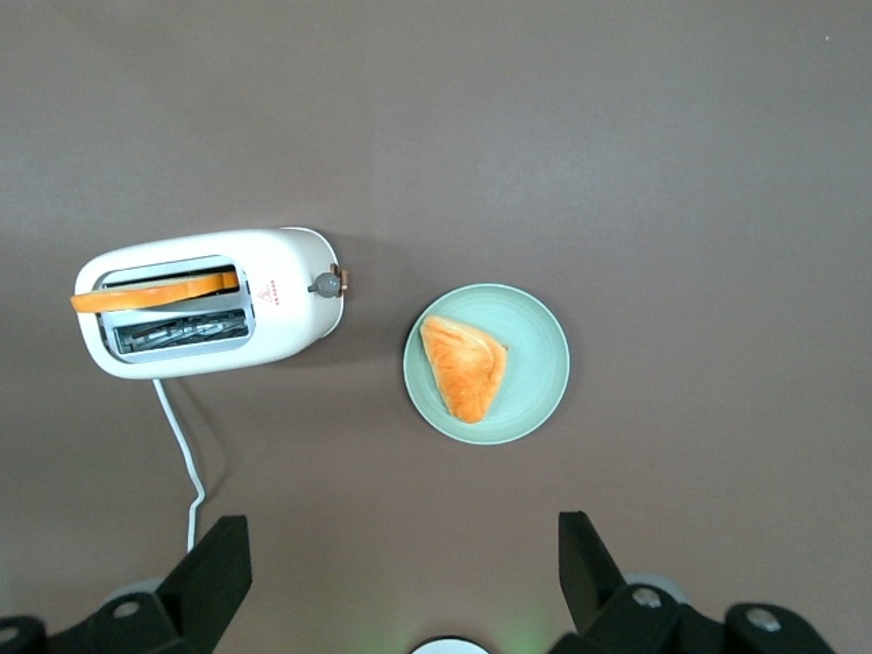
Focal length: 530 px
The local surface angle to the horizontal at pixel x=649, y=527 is 0 degrees.
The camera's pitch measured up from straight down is 10 degrees.
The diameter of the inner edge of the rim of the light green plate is 0.185 meters.
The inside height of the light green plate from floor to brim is 0.012 meters.
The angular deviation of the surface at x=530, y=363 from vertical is 85 degrees.
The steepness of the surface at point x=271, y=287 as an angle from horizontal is 4 degrees.
